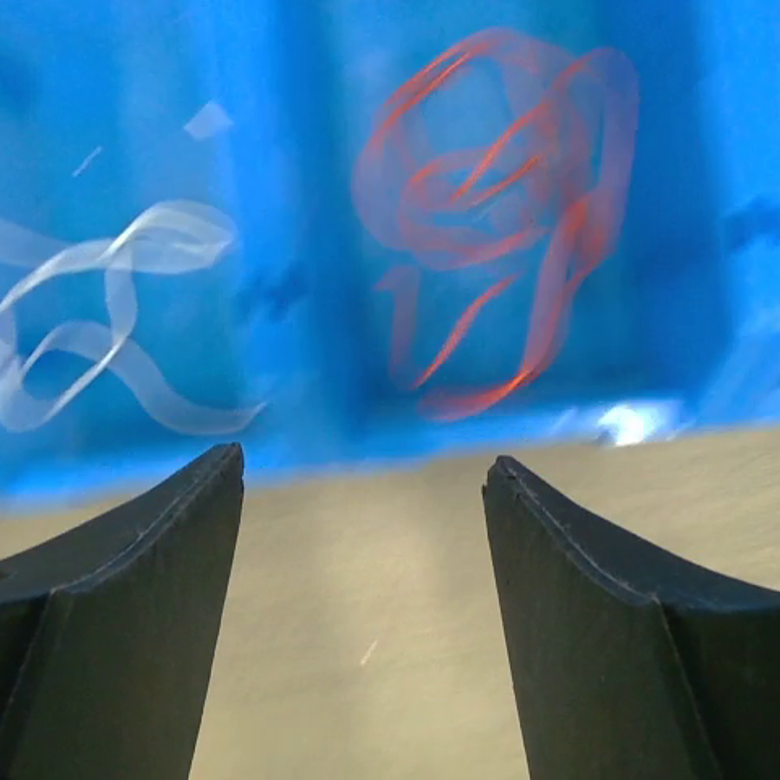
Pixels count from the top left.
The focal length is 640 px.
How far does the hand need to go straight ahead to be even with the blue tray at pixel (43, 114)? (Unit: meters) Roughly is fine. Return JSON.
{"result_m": 0.23}

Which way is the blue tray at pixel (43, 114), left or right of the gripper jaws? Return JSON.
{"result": "left"}

